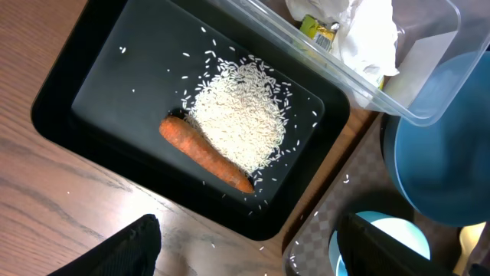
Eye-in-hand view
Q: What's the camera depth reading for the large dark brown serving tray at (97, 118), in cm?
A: 26.7 centimeters
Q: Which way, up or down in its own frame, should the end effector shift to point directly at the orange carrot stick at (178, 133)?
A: down
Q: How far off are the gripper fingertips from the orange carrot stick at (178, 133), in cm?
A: 17.6 centimeters
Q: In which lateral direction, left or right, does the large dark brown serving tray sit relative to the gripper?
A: left
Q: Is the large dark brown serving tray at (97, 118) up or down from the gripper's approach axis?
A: down
